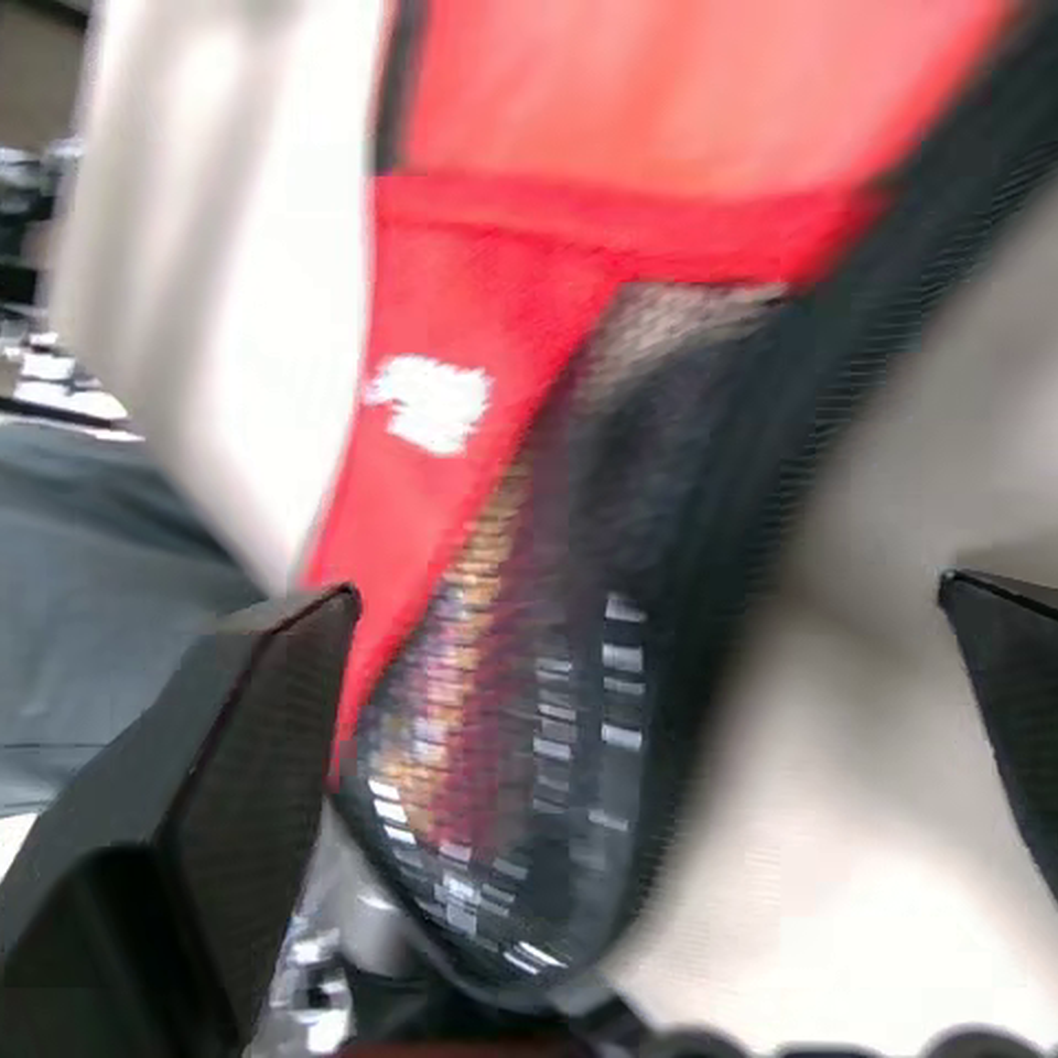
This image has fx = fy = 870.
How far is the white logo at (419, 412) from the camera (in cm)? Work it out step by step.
Real size ≈ 1.7 cm
Edges: (406, 440), (444, 363)
Size in pixels = √((444 − 406)² + (440 − 363)²) = 86 px
Distance = focal length × real size ÷ size in pixels = 870 × 1.7 ÷ 86 = 17.2 cm
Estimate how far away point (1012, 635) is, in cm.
8.7
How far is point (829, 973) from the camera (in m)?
0.111
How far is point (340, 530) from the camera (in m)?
0.189
